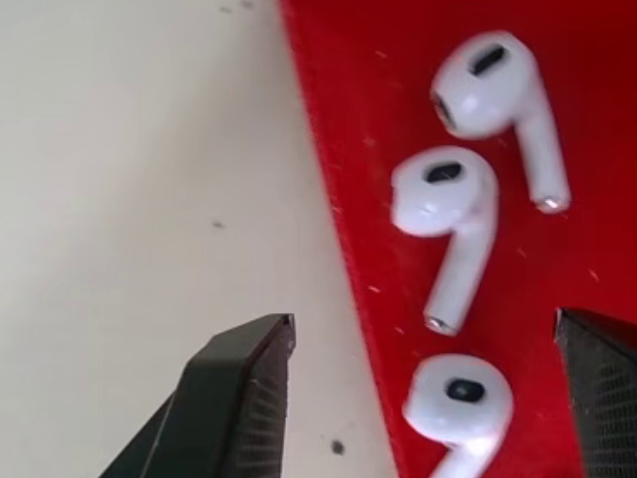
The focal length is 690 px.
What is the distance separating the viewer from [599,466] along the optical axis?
8.7cm

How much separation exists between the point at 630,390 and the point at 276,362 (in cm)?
5.2

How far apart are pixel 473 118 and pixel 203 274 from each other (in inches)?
2.42

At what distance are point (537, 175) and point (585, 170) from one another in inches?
0.49

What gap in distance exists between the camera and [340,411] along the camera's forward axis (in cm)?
13.2

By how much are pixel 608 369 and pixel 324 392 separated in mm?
64

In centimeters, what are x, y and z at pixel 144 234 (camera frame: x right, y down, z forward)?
(-3.5, -0.1, 14.5)

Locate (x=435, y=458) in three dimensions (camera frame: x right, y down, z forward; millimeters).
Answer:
(23, 43, 130)

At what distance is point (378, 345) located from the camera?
5.26 inches

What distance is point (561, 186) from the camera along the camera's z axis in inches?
5.02

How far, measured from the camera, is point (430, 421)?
0.121m

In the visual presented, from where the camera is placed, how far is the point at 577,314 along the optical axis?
0.357 ft

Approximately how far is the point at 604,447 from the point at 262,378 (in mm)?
44

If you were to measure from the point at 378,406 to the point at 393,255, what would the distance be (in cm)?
3.0

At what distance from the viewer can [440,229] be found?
0.125 meters

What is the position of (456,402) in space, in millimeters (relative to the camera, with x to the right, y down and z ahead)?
(25, 30, 122)

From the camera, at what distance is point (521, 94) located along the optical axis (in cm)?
12.5

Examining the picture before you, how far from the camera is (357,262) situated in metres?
0.136
